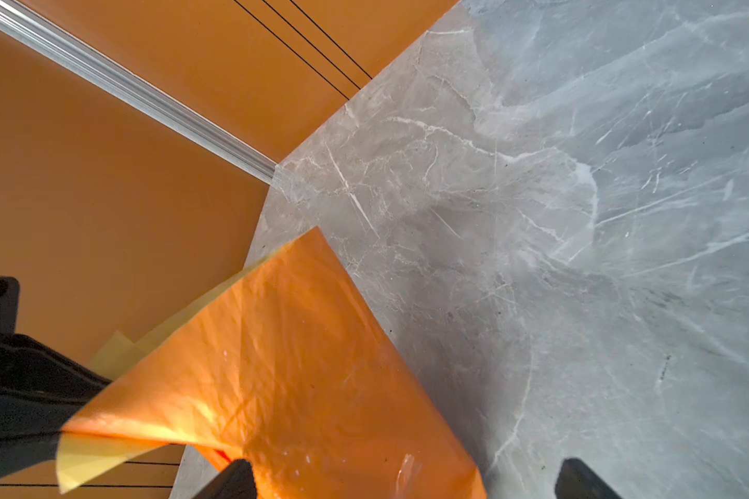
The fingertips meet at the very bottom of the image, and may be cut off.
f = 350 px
To be level with the wrapping paper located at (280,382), the gripper must still advance 2 inches.
Taken left-right from the claw, the wrapping paper is located 2 inches left.
